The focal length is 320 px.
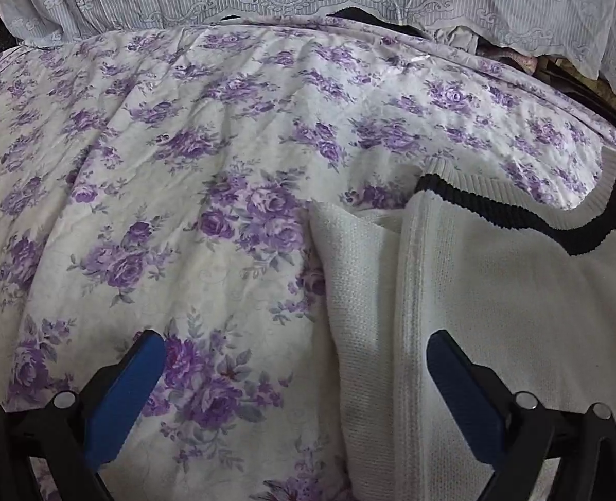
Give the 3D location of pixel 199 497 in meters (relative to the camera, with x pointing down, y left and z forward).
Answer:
(0.089, 0.038, 0.083)

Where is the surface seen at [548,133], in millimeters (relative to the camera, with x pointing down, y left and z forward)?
(-164, -348, 333)

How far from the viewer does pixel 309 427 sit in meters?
0.113

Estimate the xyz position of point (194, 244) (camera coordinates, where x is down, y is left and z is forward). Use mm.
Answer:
(-3, 57, 153)

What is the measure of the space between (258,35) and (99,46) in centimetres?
30.4

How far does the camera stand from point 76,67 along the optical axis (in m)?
0.349

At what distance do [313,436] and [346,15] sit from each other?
0.634m

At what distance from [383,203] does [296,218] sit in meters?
0.071

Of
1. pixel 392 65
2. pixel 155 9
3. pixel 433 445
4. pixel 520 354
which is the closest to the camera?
pixel 433 445

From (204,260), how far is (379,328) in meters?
0.088

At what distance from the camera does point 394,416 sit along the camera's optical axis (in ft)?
0.358

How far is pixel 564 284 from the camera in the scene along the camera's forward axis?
158 millimetres

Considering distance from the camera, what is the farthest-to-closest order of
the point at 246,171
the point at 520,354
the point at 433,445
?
the point at 246,171 > the point at 520,354 > the point at 433,445

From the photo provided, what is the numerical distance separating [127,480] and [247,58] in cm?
38.8

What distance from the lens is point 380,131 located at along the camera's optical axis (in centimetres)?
27.2

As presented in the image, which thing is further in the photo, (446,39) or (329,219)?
(446,39)

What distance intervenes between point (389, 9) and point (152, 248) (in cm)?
59.8

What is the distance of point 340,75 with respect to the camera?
319mm

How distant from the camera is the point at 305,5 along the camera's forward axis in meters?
0.459

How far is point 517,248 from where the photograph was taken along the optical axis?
0.575 feet

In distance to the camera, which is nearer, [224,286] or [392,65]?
[224,286]

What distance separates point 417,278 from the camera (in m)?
0.147

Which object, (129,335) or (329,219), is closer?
(129,335)
